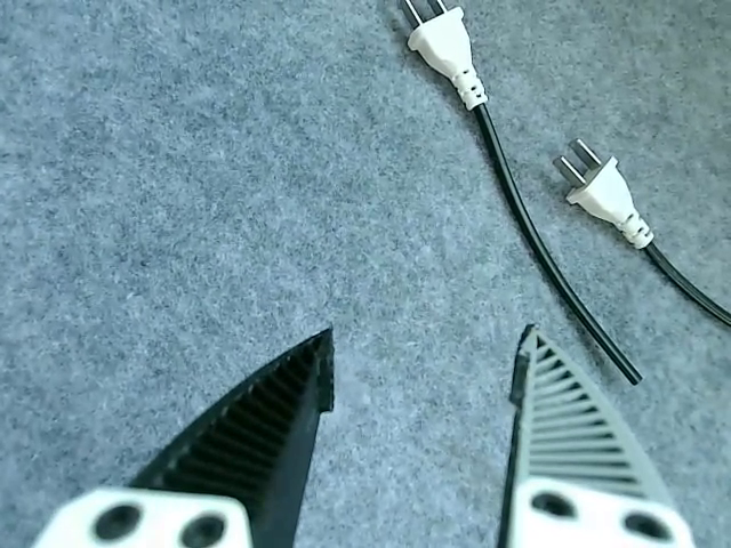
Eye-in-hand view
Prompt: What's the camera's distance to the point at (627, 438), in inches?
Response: 3.5 inches.

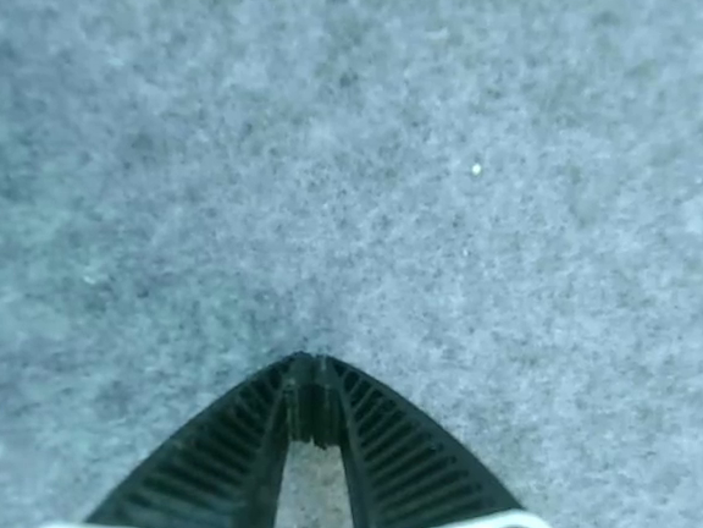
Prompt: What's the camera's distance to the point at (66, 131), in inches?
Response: 4.1 inches.

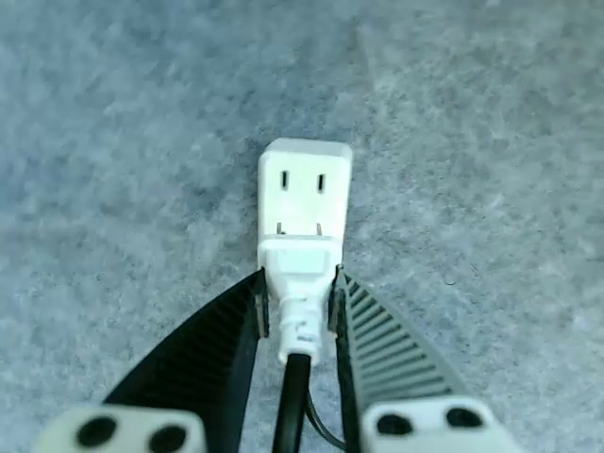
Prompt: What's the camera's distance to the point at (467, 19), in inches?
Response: 5.6 inches.

